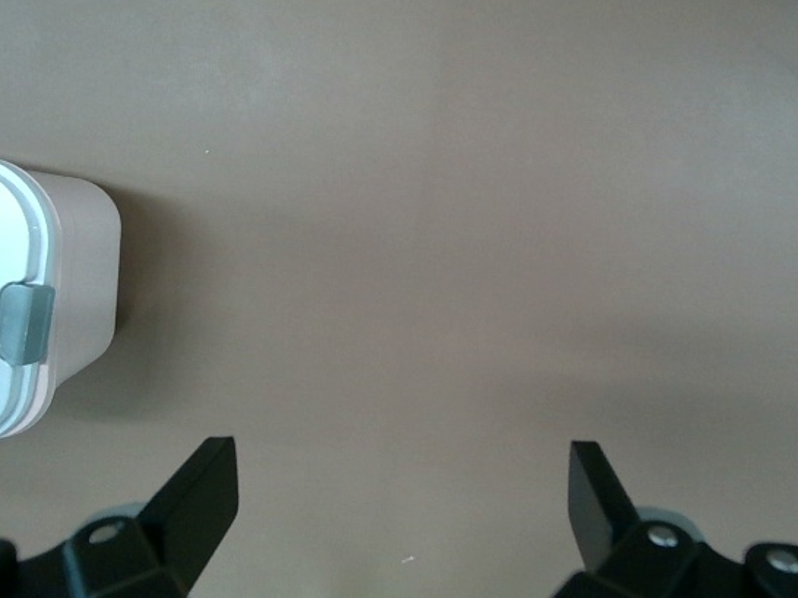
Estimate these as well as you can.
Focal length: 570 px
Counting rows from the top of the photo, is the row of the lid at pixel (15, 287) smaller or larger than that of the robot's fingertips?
smaller
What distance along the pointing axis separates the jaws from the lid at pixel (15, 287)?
27.7 centimetres
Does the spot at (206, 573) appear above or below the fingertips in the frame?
below
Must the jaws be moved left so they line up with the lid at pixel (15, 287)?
yep
